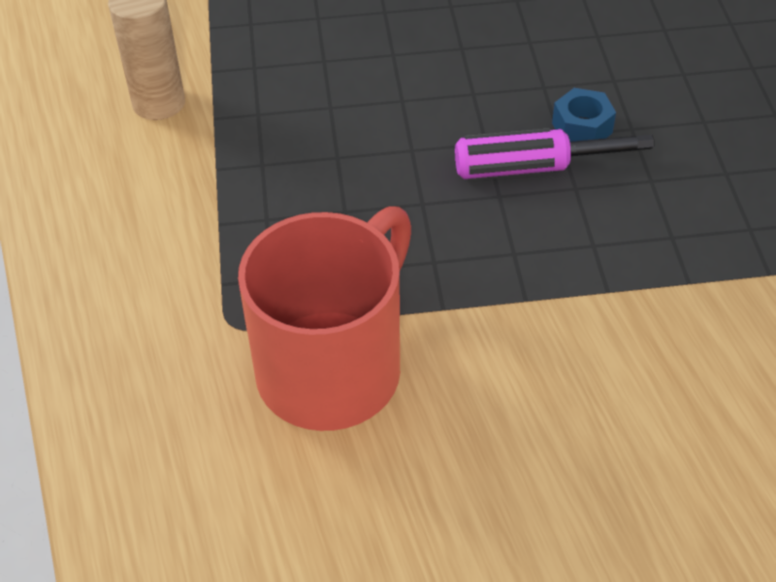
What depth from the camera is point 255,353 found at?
1.904 ft

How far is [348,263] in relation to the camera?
608 mm

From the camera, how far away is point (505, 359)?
24.66 inches

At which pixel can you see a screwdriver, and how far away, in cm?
(532, 152), 69.4 cm

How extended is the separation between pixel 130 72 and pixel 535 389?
310 millimetres

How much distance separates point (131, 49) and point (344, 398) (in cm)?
26.3

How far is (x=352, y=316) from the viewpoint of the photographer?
0.640 metres

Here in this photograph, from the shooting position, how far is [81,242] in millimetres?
683

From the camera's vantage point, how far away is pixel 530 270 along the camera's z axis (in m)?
0.664

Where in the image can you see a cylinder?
(148, 56)

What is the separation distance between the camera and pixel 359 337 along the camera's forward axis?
54.9cm

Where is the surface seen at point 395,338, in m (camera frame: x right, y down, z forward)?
(0.004, 0.023, 0.582)

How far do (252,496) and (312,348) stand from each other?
0.083 meters

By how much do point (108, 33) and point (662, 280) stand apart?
400 mm

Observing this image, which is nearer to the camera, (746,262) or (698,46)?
(746,262)

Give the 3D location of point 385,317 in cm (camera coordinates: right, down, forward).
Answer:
(-0.1, 1.2, 55.6)

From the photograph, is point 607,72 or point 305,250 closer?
point 305,250

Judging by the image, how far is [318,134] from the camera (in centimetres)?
73.7

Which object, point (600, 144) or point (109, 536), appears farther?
point (600, 144)
